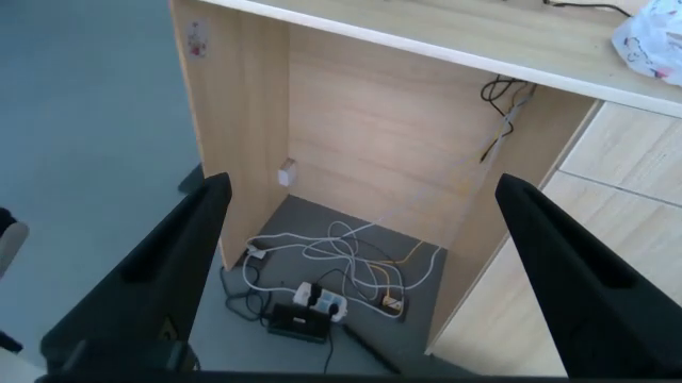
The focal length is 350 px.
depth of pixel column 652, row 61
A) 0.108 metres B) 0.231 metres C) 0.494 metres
C
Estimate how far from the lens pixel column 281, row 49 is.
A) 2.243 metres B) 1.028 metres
B
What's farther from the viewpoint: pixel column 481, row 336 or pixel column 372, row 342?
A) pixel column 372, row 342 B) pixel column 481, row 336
A
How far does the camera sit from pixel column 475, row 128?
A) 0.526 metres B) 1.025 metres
B
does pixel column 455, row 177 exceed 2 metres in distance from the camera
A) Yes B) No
B
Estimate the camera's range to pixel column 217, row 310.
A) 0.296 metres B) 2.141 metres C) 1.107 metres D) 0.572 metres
C
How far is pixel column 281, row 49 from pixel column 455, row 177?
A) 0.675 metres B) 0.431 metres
A
